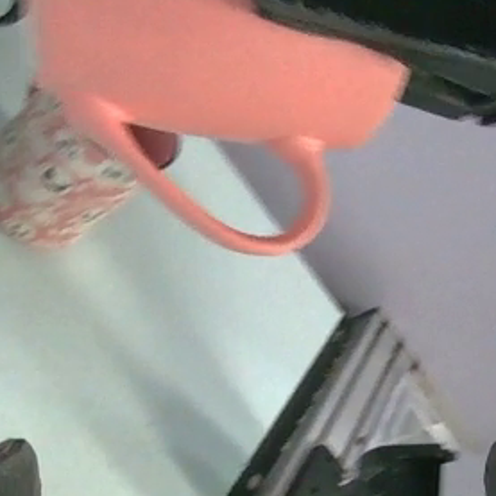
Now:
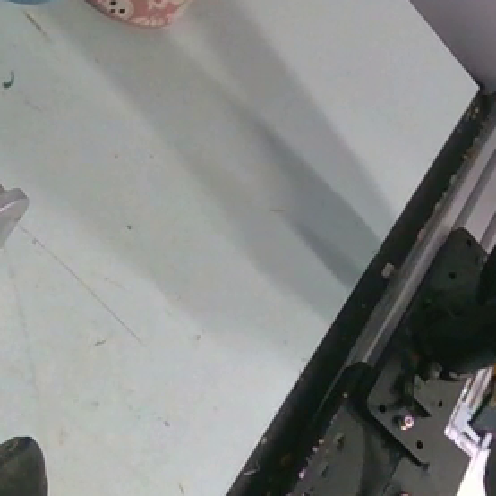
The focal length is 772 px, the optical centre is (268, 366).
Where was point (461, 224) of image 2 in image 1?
[322, 441]
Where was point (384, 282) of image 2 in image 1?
[250, 493]
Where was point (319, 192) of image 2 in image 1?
[195, 409]
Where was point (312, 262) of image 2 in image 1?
[185, 476]
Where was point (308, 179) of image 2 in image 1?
[186, 397]
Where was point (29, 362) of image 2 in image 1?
out of view
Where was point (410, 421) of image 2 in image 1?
out of view
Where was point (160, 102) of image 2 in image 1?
[52, 322]
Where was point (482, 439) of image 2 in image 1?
out of view
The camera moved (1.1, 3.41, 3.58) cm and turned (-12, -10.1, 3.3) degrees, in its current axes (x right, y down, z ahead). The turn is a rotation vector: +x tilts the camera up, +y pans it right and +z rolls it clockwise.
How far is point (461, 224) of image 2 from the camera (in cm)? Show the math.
Match in image 1: (322, 441)
Lens distortion: small
Without the rotation = (322, 441) rotated by (12, 10.1, -3.3) degrees = (462, 271)
Shift in y = 271 − 224 = 47 px
Pixels from centre = 271 − 366 = -95 px
Depth = (focal length × move down − pixels from centre × move ahead) ÷ shift = (772 × 3.41 − (-95) × 3.58) ÷ 47 = (2632.52 − (-340.1)) ÷ 47 = 2972.62 ÷ 47 = 63.2 cm
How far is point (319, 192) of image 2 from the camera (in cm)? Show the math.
Match in image 1: (195, 409)
Lens distortion: small
Without the rotation = (195, 409) rotated by (12, 10.1, -3.3) degrees = (330, 246)
Shift in y = 246 − 192 = 54 px
Pixels from centre = 246 − 366 = -120 px
Depth = (focal length × move down − pixels from centre × move ahead) ÷ shift = (772 × 3.41 − (-120) × 3.58) ÷ 54 = (2632.52 − (-429.6)) ÷ 54 = 3062.12 ÷ 54 = 56.7 cm
